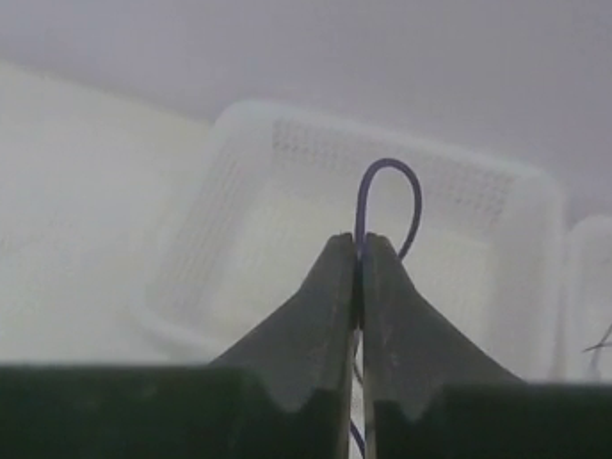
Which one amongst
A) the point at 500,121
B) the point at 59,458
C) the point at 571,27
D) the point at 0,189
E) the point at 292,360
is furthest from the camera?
the point at 0,189

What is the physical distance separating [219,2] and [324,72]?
0.125m

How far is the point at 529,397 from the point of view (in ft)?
0.111

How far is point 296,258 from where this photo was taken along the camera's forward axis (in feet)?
2.449

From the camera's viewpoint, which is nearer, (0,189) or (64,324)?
(64,324)

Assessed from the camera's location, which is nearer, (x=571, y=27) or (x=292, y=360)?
(x=292, y=360)

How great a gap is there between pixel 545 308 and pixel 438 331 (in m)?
0.557

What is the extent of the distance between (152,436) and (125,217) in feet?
2.503

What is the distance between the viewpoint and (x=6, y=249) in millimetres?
746

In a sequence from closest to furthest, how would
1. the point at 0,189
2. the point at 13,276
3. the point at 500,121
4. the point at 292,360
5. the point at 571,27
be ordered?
the point at 292,360 → the point at 571,27 → the point at 500,121 → the point at 13,276 → the point at 0,189

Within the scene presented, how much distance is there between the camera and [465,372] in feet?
0.259

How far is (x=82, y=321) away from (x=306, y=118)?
302mm

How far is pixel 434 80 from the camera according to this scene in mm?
665

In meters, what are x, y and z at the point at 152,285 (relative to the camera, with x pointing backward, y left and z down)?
(-0.611, 0.129, 0.045)

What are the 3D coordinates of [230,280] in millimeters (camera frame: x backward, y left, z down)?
(-726, 75, 48)

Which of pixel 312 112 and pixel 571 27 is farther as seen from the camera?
pixel 312 112

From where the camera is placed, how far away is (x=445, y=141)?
0.728 metres

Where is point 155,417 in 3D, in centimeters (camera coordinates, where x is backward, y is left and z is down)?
(-3.5, 0.7, 0.9)

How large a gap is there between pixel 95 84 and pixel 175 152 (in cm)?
14.1

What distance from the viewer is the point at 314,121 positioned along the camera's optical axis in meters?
0.729

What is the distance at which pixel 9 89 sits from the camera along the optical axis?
0.870 meters

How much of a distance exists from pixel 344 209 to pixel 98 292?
0.272 m

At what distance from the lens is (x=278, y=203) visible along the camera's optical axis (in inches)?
30.89
